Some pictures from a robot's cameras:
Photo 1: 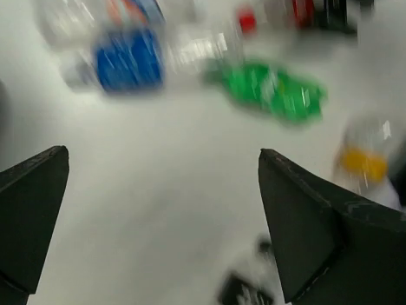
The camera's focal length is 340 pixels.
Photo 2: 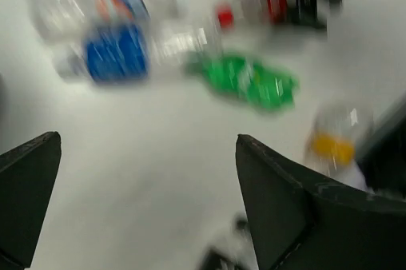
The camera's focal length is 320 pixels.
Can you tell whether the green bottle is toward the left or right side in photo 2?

right

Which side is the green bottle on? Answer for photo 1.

right

